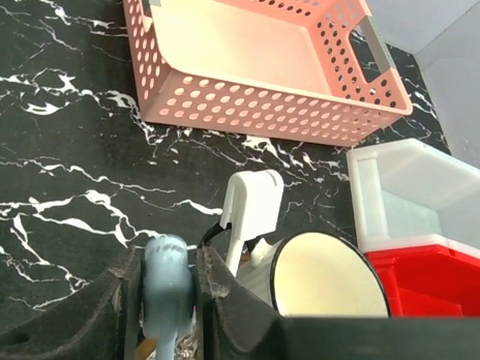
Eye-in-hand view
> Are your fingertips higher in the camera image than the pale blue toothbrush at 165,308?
Yes.
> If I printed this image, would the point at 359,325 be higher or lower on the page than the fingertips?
Lower.
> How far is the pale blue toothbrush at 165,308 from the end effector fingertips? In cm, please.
Approximately 2.2 centimetres.
